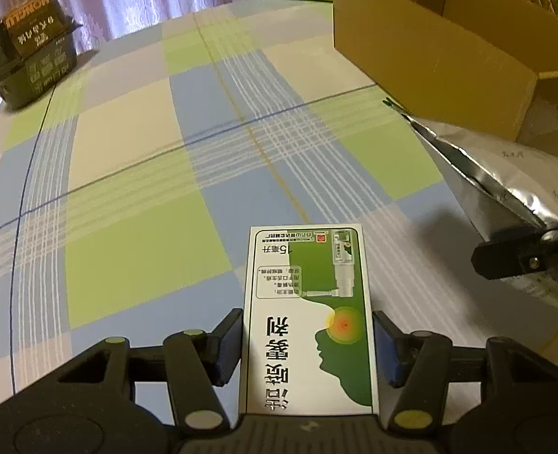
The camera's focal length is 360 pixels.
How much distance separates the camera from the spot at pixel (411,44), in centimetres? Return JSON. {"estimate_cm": 31.1}
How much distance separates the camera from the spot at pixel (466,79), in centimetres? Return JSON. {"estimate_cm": 25.8}
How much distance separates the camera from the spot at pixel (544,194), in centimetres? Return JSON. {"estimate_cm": 12.5}
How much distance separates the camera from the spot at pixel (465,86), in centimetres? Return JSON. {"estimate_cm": 26.4}
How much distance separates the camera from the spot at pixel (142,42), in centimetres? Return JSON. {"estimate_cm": 58.3}
